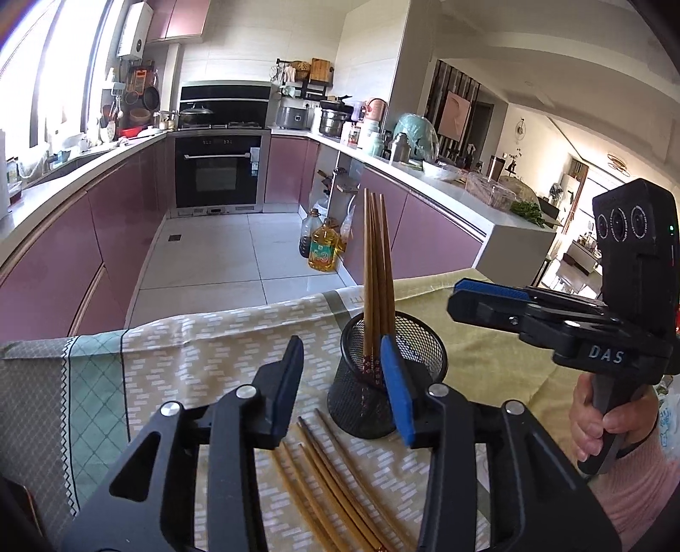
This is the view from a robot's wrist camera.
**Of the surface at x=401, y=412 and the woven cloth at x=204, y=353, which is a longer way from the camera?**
woven cloth at x=204, y=353

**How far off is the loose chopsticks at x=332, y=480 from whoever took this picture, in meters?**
0.17

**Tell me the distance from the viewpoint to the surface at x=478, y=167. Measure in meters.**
2.37

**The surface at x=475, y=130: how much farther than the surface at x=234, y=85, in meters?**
1.57

